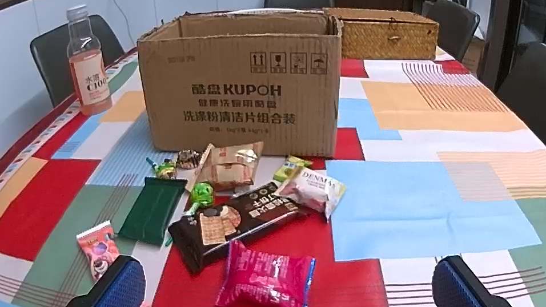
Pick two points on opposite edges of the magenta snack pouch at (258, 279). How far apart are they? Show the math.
Real span ≈ 6.4 cm
Edge pixels: (226, 273), (308, 290)
Apparent span = √((308 - 226)² + (290 - 273)²) = 84 px
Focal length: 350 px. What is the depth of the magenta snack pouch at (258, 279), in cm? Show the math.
Depth = focal length × real span / apparent span = 350 × 6.4 / 84 = 26.7 cm
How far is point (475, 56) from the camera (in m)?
2.073
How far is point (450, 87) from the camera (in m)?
0.637
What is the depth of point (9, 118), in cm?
93.1
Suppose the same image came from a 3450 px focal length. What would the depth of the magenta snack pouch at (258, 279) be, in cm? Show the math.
Depth = focal length × real span / apparent span = 3450 × 6.4 / 84 = 262.9 cm
